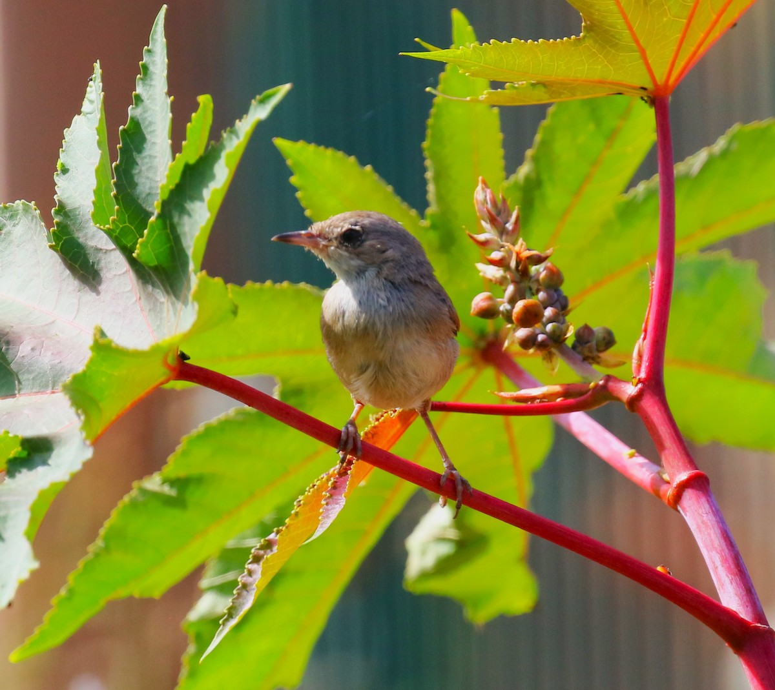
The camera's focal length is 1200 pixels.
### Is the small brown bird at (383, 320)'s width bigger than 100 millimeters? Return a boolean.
False

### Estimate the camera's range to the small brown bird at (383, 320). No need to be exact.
43 centimeters.

